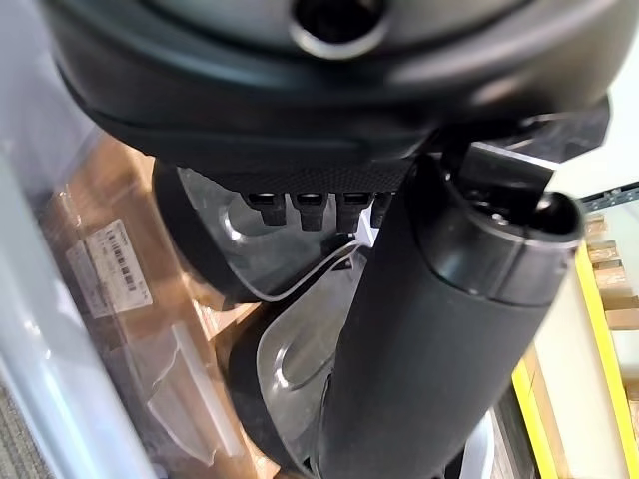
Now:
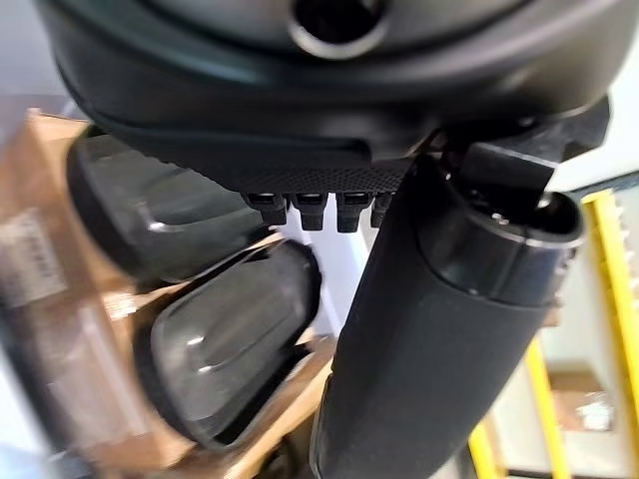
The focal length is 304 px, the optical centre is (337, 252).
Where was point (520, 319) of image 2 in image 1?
on the gripper
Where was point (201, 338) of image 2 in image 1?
[283, 355]
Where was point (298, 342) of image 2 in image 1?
hidden
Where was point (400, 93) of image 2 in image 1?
on the gripper
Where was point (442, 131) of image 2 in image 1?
on the gripper
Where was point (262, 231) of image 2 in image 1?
[334, 237]
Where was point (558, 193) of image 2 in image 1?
on the gripper
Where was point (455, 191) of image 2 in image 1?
on the gripper
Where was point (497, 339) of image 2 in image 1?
on the gripper
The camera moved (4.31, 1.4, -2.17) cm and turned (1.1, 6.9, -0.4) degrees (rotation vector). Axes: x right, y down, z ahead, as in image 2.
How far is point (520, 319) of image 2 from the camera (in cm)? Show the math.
Same point in image 1: it moves with the camera, so can't triangulate
Depth by eye ≈ 5.7 cm
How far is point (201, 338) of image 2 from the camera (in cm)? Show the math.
Same point in image 1: (283, 355)
Lens distortion: small
Corrected for the turn = (283, 355) rotated by (-1.1, -6.9, 0.4) degrees = (243, 364)
Parallax in x = 243 − 201 = 42 px
Pixels from centre = 243 − 337 = -94 px
Depth = (focal length × move right − pixels from centre × move ahead) ÷ parallax = (304 × 4.31 − (-94) × (-2.17)) ÷ 42 = (1310.24 − 203.98) ÷ 42 = 1106.26 ÷ 42 = 26.3 cm
